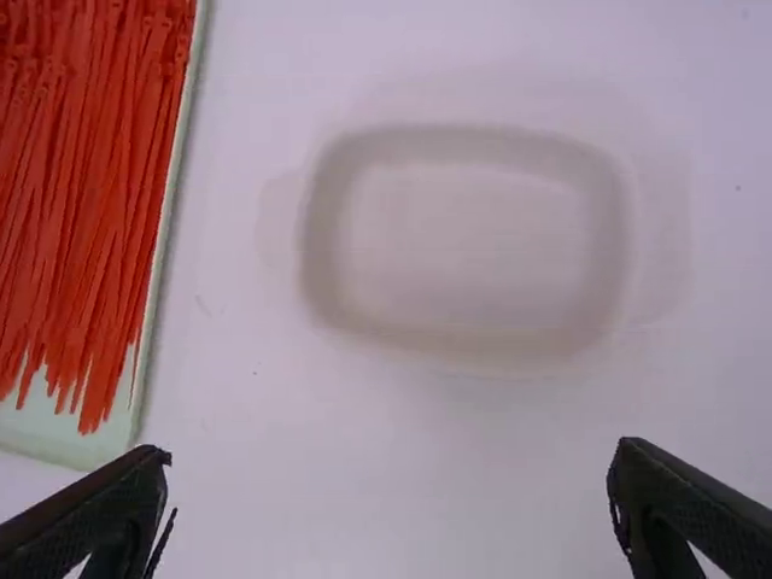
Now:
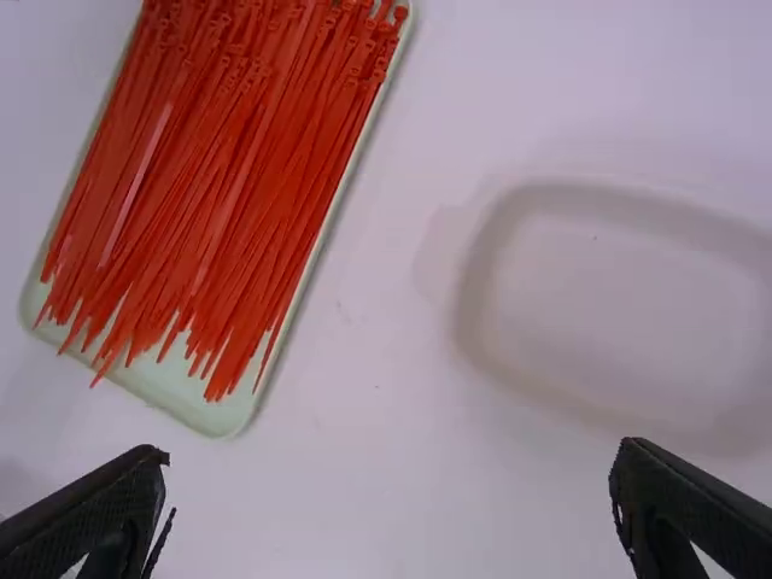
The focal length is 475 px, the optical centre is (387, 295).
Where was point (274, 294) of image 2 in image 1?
[128, 305]
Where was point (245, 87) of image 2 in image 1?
[42, 91]
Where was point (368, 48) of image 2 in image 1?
[165, 28]
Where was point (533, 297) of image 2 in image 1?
[383, 246]
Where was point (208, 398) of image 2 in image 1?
[83, 431]
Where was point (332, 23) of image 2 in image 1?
[120, 5]
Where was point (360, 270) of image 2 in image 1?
[211, 260]
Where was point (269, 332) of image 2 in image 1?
[133, 344]
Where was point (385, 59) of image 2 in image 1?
[186, 37]
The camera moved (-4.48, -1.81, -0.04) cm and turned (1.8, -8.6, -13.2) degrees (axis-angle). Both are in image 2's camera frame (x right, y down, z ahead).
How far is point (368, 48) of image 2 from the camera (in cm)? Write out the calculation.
Same point in image 1: (165, 28)
Lens distortion: small
Corrected for the turn = (165, 28) rotated by (-1.8, 8.6, 13.2) degrees = (309, 26)
Disparity in x = 309 - 368 = -59 px
Pixels from centre = 309 - 387 = -78 px
Depth = (focal length * move right - pixels from centre * move ahead) / disparity = (475 * (-4.48) - (-78) * (-0.04)) / (-59) = (-2128 - 3.12) / (-59) = -2131.12 / (-59) = 36.1 cm
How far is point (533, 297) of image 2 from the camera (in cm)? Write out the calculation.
Same point in image 1: (383, 246)
Lens distortion: small
Corrected for the turn = (383, 246) rotated by (-1.8, 8.6, 13.2) degrees = (464, 269)
Disparity in x = 464 - 533 = -69 px
Pixels from centre = 464 - 387 = 77 px
Depth = (focal length * move right - pixels from centre * move ahead) / disparity = (475 * (-4.48) - 77 * (-0.04)) / (-69) = (-2128 - (-3.08)) / (-69) = -2124.92 / (-69) = 30.8 cm
